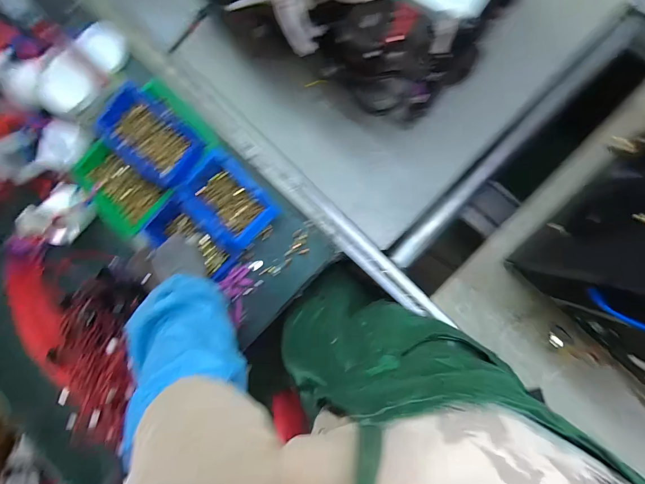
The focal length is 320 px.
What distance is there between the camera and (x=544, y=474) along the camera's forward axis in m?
0.186

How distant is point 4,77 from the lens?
0.620 m

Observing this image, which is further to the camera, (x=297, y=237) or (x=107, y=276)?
(x=107, y=276)

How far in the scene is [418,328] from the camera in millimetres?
464

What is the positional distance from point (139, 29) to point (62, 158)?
1.067 feet

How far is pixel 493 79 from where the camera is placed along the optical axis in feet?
1.846

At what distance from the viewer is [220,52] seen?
2.226 ft

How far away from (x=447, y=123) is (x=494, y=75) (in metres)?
0.104

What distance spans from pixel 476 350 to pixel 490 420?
0.245m

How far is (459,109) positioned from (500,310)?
0.364 meters

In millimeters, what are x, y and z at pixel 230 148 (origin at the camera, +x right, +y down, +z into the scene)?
(-188, -193, 668)

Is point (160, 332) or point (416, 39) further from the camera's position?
point (416, 39)

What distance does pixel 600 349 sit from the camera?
1.751ft

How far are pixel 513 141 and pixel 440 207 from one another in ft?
0.563

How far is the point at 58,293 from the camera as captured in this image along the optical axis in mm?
730

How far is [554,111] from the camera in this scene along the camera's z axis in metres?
0.583

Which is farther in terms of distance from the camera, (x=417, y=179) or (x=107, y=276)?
(x=107, y=276)

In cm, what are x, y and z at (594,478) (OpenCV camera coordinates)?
(16.1, 13.9, 19.2)

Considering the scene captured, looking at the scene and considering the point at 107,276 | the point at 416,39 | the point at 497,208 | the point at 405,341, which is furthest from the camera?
the point at 497,208

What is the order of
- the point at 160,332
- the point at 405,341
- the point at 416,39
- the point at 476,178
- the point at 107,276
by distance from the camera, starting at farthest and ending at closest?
the point at 107,276 > the point at 476,178 > the point at 416,39 > the point at 405,341 > the point at 160,332

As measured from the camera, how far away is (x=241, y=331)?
24.70 inches

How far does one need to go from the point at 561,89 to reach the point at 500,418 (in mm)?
605

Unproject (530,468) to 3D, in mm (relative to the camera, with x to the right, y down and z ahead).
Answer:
(120, 131, 187)
